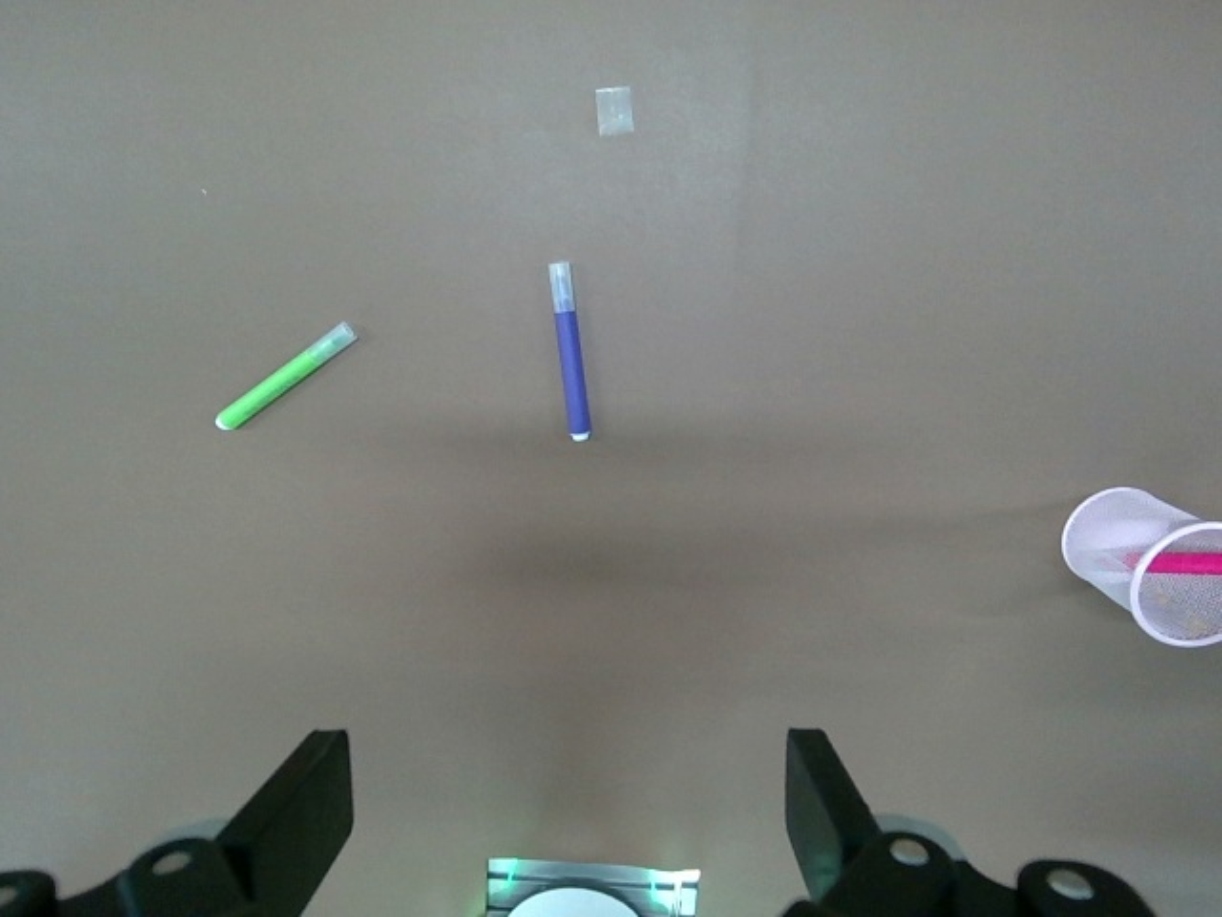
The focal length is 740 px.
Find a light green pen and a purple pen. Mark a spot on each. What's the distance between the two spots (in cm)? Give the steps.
Light green pen: at (340, 335), depth ≈ 54.8 cm
Purple pen: at (562, 277), depth ≈ 53.3 cm
Gap in the image plane ≈ 17.0 cm
Depth gap = 54.8 - 53.3 = 1.5 cm
Straight-line distance = sqrt(gap in the image plane^2 + depth gap^2) = sqrt(17.0^2 + 1.5^2) = 17.1 cm
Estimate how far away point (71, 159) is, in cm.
52.8
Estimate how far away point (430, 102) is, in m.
0.507
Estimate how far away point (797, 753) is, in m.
0.141
